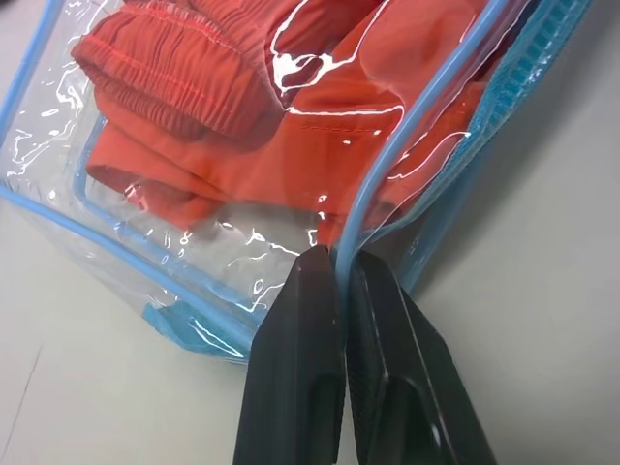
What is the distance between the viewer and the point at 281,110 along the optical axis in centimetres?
11.2

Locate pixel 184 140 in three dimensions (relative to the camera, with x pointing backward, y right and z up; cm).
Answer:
(-13.1, -4.3, 3.2)

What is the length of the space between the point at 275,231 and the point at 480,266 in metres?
0.065

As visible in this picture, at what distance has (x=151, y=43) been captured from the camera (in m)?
0.125

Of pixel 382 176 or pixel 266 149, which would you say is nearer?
pixel 382 176

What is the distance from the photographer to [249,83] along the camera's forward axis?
11.5cm

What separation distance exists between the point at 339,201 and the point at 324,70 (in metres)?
0.037

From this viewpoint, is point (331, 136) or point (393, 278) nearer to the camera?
point (393, 278)

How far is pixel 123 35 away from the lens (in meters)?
0.128

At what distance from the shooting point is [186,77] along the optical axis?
12.1 centimetres

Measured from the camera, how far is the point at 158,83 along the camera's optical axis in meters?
0.125

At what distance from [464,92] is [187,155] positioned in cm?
9.0

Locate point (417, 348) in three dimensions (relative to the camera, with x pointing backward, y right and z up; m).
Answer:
(-0.063, 0.018, -0.019)

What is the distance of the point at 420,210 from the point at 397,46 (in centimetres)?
4.2

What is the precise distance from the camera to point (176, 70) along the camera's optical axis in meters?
0.122

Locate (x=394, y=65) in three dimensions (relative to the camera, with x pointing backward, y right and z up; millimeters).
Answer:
(-95, 21, 42)

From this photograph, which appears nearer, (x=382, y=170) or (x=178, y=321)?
(x=382, y=170)

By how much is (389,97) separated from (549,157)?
0.160 feet

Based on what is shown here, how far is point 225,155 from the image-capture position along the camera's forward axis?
0.413 feet

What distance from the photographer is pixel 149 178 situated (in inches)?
5.61

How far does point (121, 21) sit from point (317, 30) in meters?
0.072
